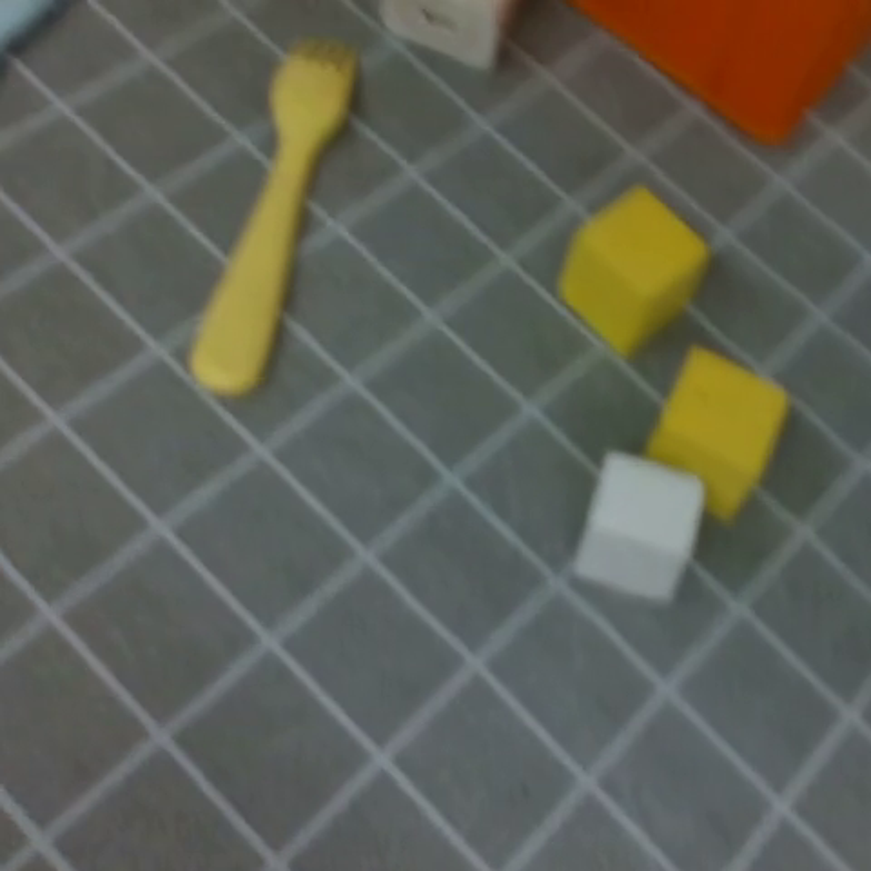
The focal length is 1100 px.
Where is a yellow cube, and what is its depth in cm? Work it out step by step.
Location: (636, 267)
Endpoints: (582, 318), (680, 220)
Span in the image = √((680 - 582)² + (318 - 220)²) = 139 px
Actual span ≈ 5.0 cm
Depth = focal length × actual span / span in the image = 1100 × 5.0 / 139 = 39.6 cm
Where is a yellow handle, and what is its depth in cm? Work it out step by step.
Location: (240, 325)
Endpoints: (231, 260), (290, 280)
Span in the image = √((290 - 231)² + (280 - 260)²) = 62 px
Actual span ≈ 2.1 cm
Depth = focal length × actual span / span in the image = 1100 × 2.1 / 62 = 37.3 cm
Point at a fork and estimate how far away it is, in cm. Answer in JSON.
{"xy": [313, 89], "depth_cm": 41.9}
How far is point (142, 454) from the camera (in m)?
0.35
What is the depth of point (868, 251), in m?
0.46
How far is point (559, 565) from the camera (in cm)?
36.7
